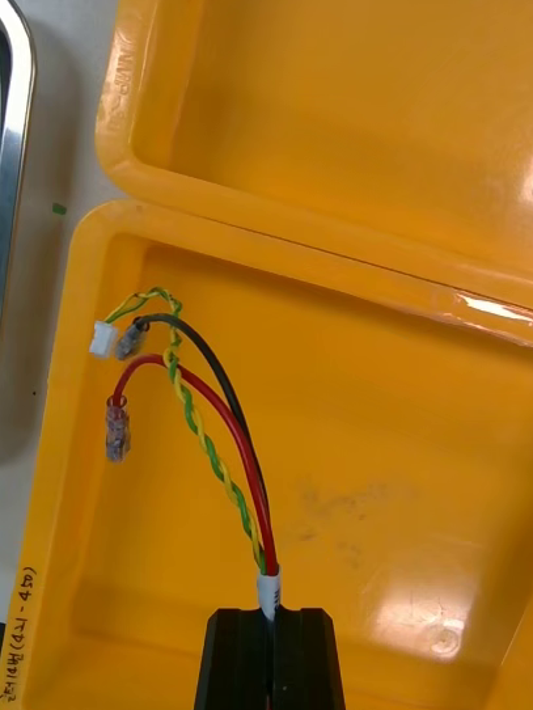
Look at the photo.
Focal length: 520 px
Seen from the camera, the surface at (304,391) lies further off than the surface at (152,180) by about 0.086 metres.
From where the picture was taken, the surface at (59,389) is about 0.247 metres away.
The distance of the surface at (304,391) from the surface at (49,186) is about 0.186 metres.
